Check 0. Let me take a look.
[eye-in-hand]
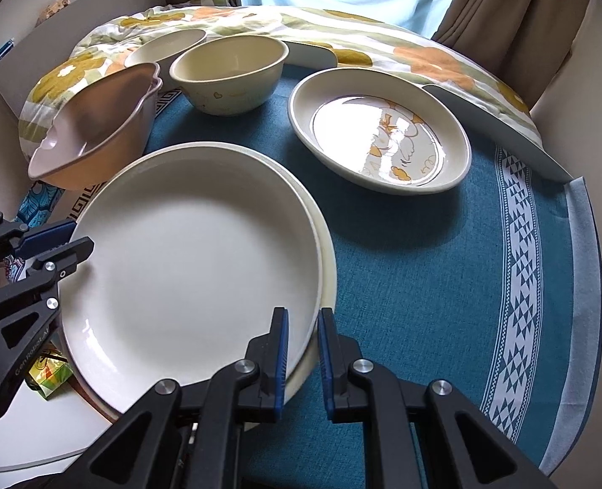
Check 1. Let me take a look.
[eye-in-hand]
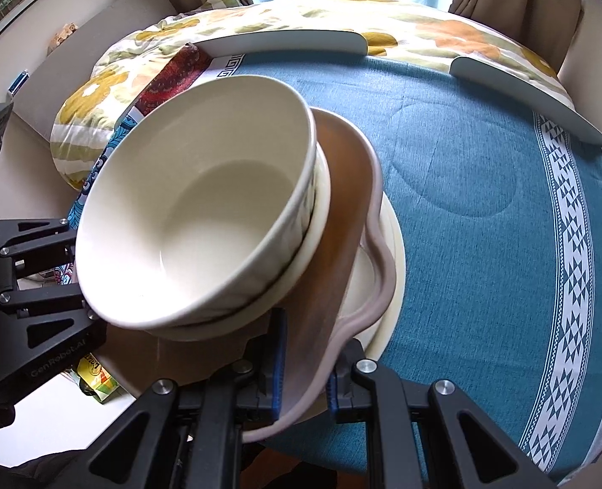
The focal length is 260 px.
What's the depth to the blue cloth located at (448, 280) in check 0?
Estimated at 0.167 m.
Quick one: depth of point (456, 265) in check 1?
Depth: 0.148 m.
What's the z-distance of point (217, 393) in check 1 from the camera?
Roughly 0.063 m from the viewpoint.
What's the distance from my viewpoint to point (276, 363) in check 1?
That's 0.075 m.
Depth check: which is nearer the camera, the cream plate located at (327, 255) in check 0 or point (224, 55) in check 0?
That's the cream plate located at (327, 255) in check 0.
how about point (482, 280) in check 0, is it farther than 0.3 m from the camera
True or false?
false
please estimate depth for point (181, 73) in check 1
It's roughly 0.270 m from the lens.
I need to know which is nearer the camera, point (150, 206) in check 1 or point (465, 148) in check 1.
Point (150, 206) in check 1 is the nearer one.
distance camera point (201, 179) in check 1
Around 0.116 m.
